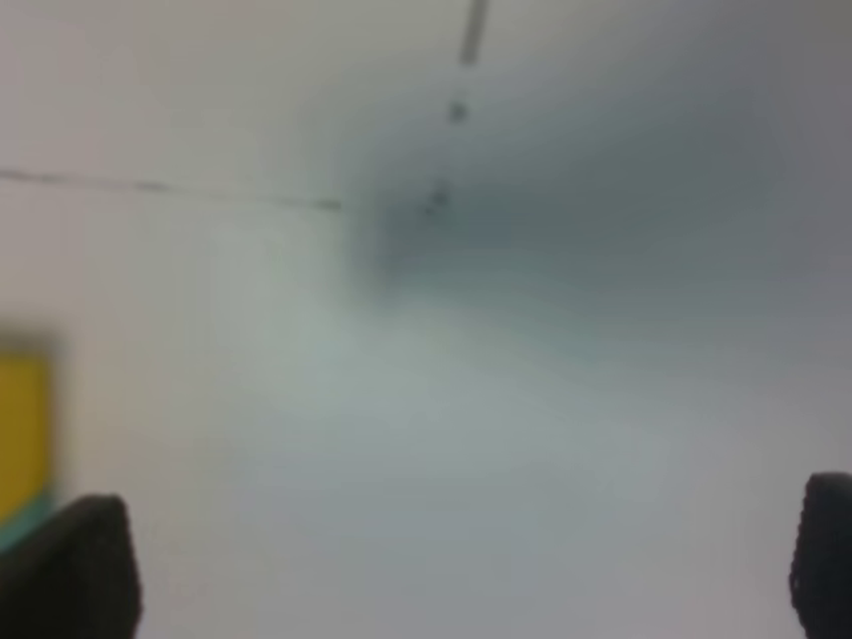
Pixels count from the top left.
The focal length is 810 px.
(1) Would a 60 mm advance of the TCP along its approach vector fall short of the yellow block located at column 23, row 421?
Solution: Yes
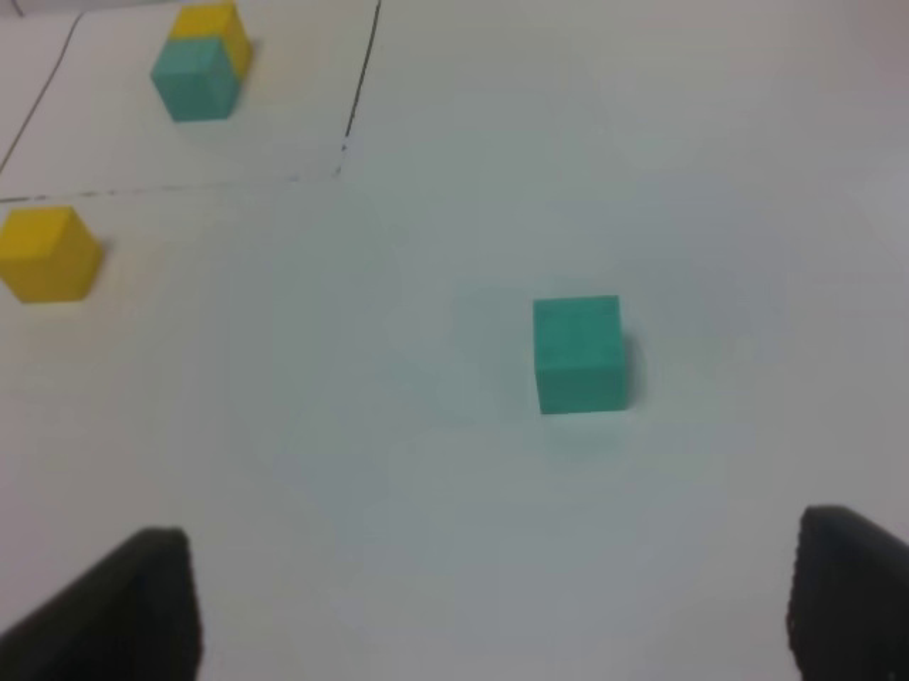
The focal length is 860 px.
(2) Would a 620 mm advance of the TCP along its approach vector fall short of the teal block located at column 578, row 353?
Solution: No
